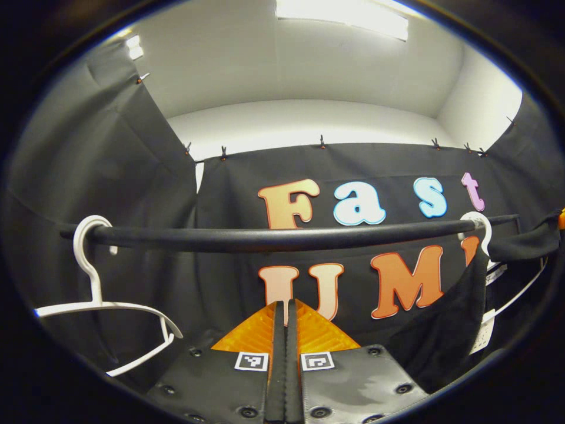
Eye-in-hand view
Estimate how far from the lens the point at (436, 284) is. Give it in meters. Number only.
0.52
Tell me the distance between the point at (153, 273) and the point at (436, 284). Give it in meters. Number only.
1.04
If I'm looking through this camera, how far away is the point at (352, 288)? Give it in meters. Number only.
0.61
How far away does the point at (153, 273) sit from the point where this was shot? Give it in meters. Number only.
0.45
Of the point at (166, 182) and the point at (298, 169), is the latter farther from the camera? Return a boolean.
True
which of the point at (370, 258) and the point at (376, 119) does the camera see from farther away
point at (376, 119)
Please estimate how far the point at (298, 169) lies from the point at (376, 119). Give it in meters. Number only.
1.64
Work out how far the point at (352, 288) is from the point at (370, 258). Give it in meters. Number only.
0.15
